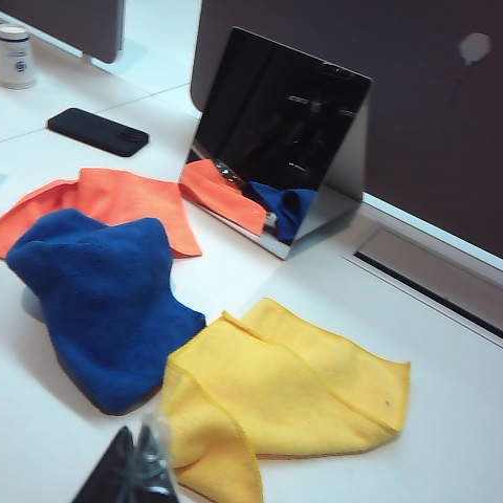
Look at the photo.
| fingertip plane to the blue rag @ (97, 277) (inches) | 11.7 |
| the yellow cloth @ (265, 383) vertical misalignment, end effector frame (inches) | down 9.6 |
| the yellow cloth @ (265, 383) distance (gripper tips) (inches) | 13.9 |
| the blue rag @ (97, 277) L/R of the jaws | left |
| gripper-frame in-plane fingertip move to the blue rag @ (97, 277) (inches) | left 2.9 / down 6.6 |
